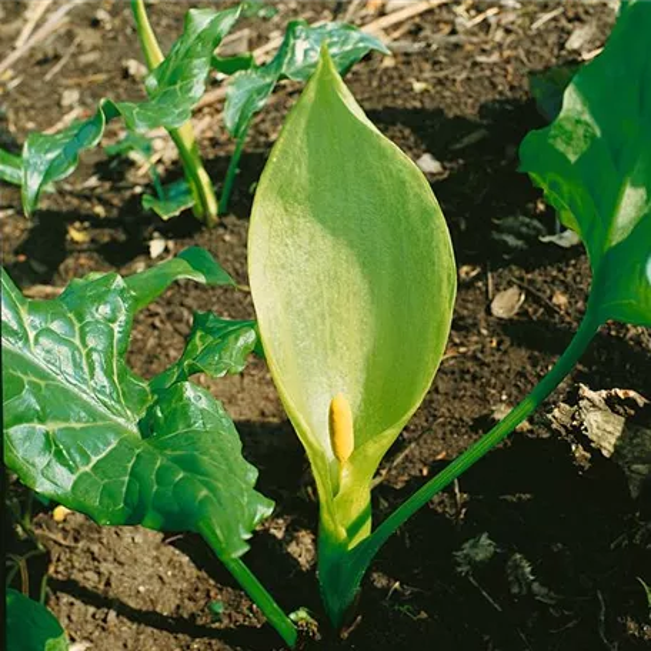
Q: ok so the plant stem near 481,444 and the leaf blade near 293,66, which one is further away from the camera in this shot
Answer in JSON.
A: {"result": "leaf blade"}
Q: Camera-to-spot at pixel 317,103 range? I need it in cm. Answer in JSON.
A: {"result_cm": 63.4}
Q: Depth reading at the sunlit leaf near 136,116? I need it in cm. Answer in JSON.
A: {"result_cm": 74.8}
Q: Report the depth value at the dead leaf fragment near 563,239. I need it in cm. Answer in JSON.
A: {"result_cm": 82.1}
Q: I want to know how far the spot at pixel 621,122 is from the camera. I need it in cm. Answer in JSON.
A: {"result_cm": 64.2}
